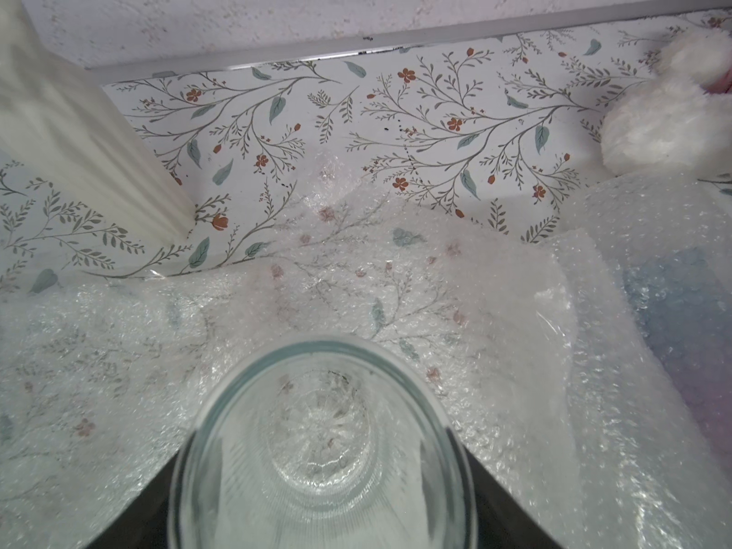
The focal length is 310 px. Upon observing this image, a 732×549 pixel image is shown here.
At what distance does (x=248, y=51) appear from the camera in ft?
1.130

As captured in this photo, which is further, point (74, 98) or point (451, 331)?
point (451, 331)

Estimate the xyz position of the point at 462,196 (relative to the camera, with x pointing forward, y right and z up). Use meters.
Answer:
(0.316, 0.092, 0.072)

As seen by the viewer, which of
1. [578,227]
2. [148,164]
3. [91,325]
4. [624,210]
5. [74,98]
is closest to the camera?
[74,98]

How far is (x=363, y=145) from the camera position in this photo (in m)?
0.318

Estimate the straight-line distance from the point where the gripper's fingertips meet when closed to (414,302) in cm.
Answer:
20.1

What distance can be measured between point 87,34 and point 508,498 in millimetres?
481

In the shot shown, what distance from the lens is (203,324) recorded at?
259 mm

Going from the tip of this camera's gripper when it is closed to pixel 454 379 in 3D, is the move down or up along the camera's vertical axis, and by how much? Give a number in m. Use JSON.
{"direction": "down", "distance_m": 0.035}

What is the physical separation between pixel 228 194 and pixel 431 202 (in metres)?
0.201

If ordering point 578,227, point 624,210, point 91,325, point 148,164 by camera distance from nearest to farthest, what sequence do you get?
point 148,164
point 91,325
point 624,210
point 578,227

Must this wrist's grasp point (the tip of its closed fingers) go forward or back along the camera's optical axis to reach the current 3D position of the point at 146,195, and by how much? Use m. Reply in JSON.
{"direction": "forward", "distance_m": 0.103}

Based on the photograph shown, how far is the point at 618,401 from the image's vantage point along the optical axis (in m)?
0.218

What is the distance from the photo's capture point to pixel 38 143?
0.414 ft

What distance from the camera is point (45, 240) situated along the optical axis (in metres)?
0.259

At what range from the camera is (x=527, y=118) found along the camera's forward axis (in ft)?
1.133

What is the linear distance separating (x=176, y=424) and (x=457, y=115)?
0.386 metres

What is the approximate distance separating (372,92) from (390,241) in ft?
0.530

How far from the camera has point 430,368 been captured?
10.80 inches

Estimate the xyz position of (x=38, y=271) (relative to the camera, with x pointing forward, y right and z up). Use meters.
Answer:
(0.252, -0.311, 0.003)

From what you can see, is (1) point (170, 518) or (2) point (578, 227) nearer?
(1) point (170, 518)

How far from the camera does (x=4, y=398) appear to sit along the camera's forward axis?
0.225m

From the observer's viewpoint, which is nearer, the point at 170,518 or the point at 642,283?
the point at 170,518

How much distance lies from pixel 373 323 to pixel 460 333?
7.8 centimetres

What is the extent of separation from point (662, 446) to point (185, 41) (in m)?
0.523

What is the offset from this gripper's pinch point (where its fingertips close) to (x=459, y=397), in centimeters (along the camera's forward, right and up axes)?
(17.7, 8.9, -4.7)

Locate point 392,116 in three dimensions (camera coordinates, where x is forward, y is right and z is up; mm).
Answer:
(330, 25, 157)
